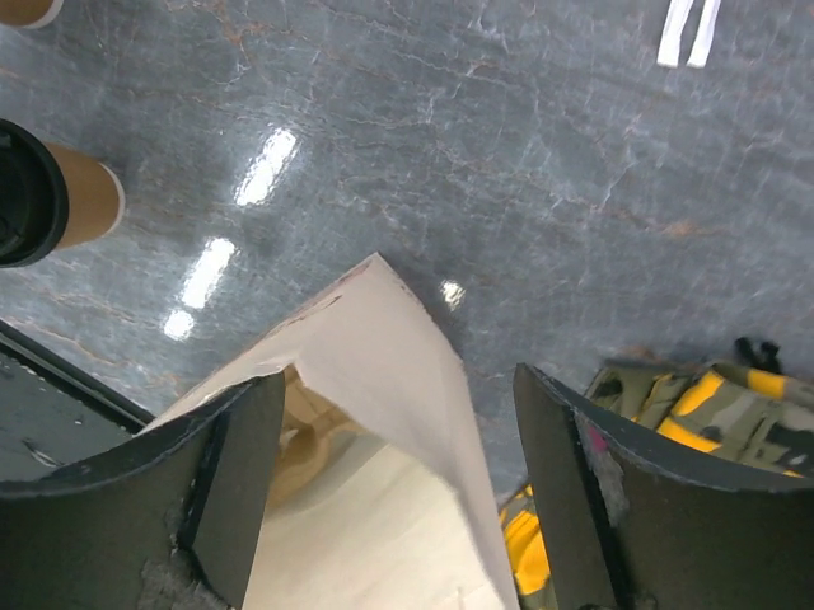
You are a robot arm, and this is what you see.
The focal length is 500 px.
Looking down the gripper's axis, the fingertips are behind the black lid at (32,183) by 6.4 inches.
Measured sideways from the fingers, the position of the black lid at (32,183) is 8.5 inches left.
